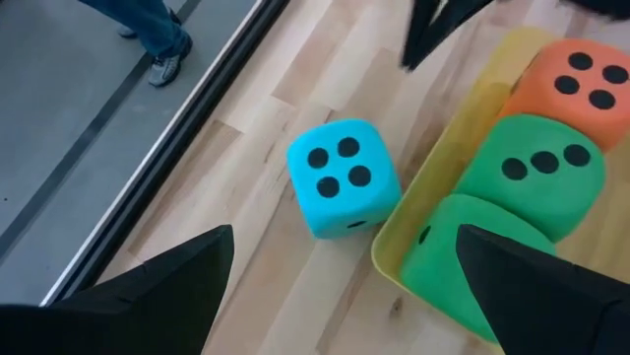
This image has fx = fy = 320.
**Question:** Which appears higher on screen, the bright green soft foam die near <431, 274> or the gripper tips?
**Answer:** In the shot, the gripper tips appear higher than the bright green soft foam die near <431, 274>.

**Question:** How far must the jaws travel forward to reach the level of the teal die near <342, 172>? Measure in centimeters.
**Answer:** 13.8 centimeters or so.

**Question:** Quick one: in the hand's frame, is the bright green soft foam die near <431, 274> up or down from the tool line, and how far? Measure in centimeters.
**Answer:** It's 7.4 centimeters down.

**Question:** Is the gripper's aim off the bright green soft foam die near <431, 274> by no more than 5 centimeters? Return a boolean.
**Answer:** false

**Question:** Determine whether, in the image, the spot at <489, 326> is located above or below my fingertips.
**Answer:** In the image, the spot at <489, 326> is below the fingertips.

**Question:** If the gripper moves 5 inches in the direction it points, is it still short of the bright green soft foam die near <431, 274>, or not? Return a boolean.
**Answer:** false

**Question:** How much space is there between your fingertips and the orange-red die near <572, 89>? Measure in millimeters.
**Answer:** The gap is 237 millimeters.

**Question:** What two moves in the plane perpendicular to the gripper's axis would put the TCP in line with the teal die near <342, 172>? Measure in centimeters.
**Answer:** Move the gripper 0.8 centimeters right and 2.3 centimeters down.

